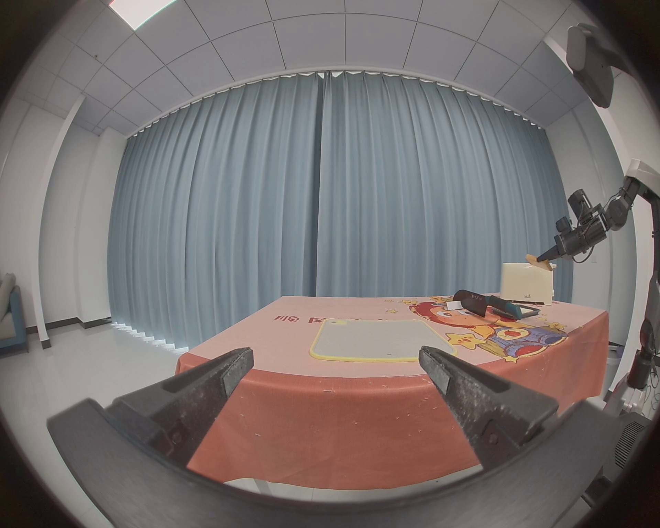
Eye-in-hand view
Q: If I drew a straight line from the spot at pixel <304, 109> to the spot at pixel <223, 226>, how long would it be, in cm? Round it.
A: 126 cm
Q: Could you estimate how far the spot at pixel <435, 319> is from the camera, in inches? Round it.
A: 17 in
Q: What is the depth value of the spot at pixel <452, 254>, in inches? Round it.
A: 47 in
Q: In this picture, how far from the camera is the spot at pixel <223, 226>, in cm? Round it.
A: 134 cm
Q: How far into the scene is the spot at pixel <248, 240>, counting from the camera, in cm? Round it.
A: 133 cm
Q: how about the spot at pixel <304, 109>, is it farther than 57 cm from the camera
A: yes
